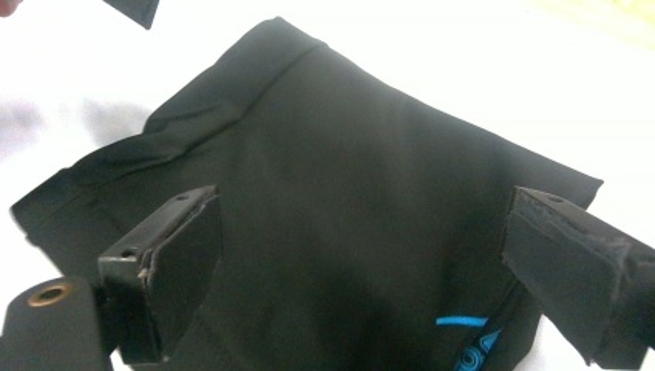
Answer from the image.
**Ranking the surface at (x=349, y=228) and the surface at (x=624, y=31) by distance from the camera, which comes out farther?**
the surface at (x=624, y=31)

**How far is the surface at (x=410, y=328) from where the picture was taken (inches)?**
roughly 5 inches

**Guess how far the surface at (x=413, y=220) is from the lens. In inches, please.**
roughly 6 inches

